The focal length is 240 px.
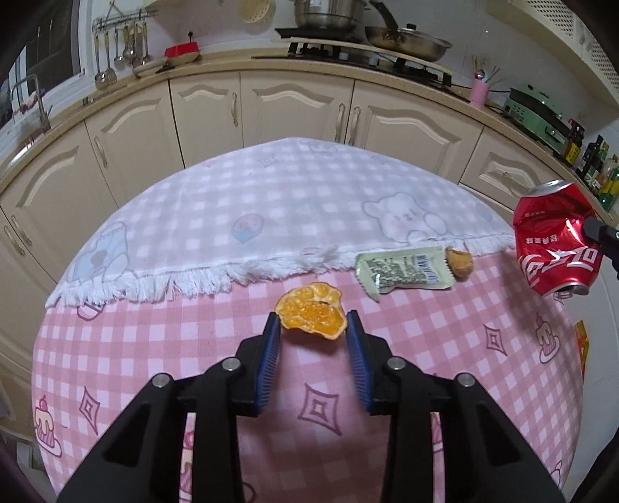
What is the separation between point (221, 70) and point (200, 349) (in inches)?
36.65

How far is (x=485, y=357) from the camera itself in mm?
132

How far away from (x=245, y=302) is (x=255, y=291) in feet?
0.037

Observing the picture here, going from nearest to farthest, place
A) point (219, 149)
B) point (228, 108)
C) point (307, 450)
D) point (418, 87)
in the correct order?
point (307, 450), point (418, 87), point (228, 108), point (219, 149)

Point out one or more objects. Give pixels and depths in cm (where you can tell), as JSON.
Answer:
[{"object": "frying pan", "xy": [406, 39]}, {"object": "pink checked cloth", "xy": [154, 341], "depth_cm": 12.4}, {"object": "orange peel", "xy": [311, 315], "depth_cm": 12.5}, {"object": "white checked cloth", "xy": [270, 209], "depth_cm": 20.7}, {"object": "pale green wrapper", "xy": [402, 272], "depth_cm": 16.4}, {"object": "steel pot", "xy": [327, 14]}]

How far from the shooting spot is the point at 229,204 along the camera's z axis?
0.679ft

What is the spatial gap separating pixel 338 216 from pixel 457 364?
0.154 meters

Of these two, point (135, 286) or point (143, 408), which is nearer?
point (143, 408)

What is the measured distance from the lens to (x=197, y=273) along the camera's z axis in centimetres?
15.8

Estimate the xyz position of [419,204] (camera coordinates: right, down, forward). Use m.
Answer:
(0.115, -0.058, 0.231)

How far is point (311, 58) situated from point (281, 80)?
0.133 metres

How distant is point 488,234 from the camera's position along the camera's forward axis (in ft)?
0.704

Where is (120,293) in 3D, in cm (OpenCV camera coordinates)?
(-14.6, 2.7, 13.8)

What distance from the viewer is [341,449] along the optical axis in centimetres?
9.8

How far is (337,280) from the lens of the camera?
167 millimetres

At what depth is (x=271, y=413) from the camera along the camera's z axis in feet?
0.358

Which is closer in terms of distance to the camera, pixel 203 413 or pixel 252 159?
pixel 203 413

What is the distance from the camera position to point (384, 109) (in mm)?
586
